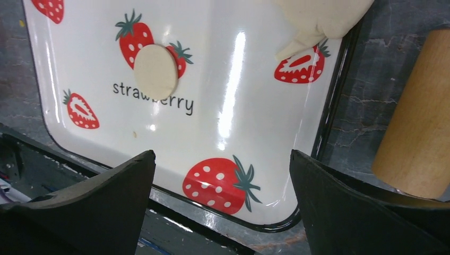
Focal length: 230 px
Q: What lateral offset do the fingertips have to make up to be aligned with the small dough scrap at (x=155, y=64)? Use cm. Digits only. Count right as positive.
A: -6.7
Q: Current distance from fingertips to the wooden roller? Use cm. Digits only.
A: 11.3
